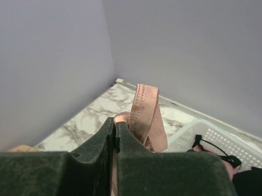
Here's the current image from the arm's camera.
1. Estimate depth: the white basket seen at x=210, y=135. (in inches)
~23 inches
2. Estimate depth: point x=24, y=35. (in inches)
~21 inches
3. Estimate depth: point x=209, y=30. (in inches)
~22 inches
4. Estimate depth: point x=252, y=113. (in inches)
~24 inches
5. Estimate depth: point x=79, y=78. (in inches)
~31 inches
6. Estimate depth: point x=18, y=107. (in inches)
~24 inches
